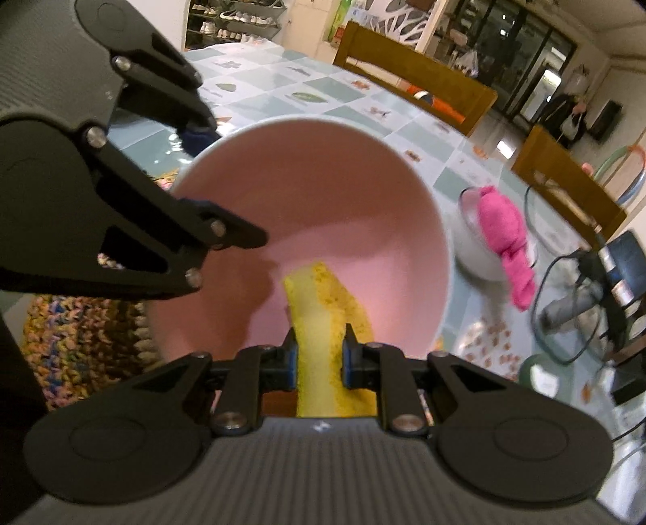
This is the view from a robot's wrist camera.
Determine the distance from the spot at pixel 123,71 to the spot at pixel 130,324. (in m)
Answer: Roughly 0.161 metres.
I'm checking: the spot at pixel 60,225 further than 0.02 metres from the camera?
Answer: Yes
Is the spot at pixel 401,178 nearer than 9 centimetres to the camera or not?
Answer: No
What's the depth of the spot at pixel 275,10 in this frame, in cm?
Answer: Estimated at 192.9 centimetres.
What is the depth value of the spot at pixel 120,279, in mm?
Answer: Looks like 72 millimetres.
